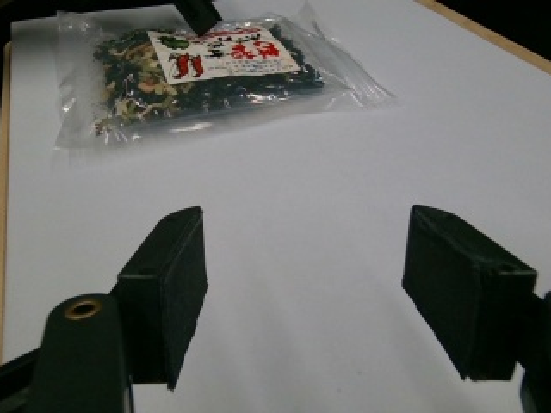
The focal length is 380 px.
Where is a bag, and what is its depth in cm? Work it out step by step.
Location: (210, 59)
Opposite edges: (59, 81), (365, 72)
Apparent size = sqrt((365 - 59)^2 + (81 - 72)^2) = 306 px
Actual size ≈ 28.2 cm
Depth = focal length * actual size / apparent size = 380 * 28.2 / 306 = 35.0 cm
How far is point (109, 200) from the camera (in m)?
0.246
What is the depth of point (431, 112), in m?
0.329
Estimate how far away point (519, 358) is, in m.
0.071
